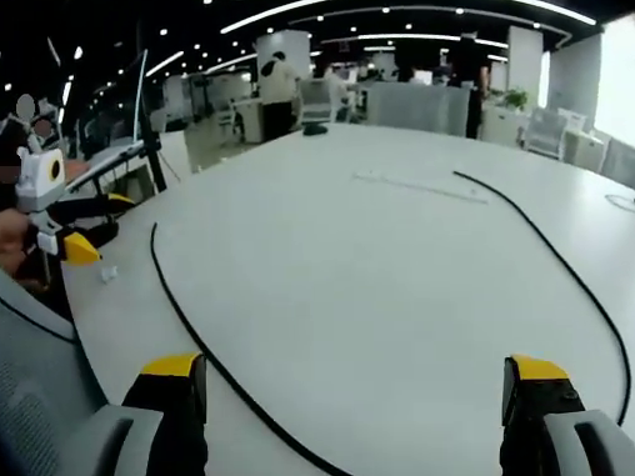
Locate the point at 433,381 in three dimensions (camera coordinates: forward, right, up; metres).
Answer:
(0.176, 0.090, -0.118)

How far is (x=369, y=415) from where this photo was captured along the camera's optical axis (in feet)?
0.532

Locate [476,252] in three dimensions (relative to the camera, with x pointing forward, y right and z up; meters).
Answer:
(0.303, 0.209, -0.021)

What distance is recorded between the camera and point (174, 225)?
1.464 feet

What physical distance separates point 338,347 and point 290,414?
0.243 feet

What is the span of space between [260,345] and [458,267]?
238 mm

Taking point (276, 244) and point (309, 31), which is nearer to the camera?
point (276, 244)

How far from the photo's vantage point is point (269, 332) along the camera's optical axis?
24.0 cm

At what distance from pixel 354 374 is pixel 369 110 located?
118.8cm

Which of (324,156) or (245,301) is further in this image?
(324,156)

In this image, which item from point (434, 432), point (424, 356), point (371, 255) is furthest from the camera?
point (371, 255)

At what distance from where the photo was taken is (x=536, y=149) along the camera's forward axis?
7.450 feet

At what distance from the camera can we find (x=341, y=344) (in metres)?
0.222

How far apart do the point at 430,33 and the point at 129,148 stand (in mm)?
6424

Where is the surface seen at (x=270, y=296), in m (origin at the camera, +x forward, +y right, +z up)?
(0.281, -0.052, -0.064)

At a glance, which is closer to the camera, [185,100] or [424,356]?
[424,356]

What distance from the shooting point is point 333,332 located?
0.768ft

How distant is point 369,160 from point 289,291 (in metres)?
0.473

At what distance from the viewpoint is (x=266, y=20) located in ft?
14.310

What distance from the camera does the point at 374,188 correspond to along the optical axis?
0.497 metres

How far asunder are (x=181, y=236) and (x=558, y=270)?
580mm

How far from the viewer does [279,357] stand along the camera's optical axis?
0.216 metres

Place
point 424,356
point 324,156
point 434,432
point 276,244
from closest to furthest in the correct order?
point 434,432
point 424,356
point 276,244
point 324,156
